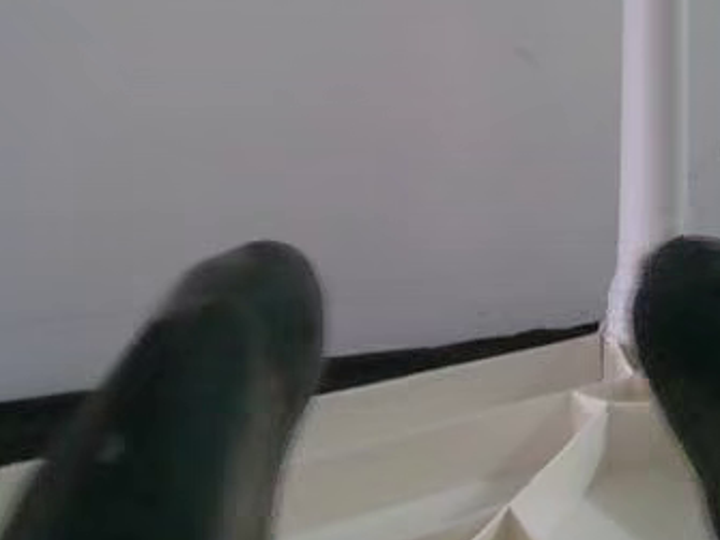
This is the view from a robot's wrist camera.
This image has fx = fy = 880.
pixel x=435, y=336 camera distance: 23.2 in.
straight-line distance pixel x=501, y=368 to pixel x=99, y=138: 10.6 in.
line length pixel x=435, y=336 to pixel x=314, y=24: 8.7 in.
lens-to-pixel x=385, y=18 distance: 20.6 in.
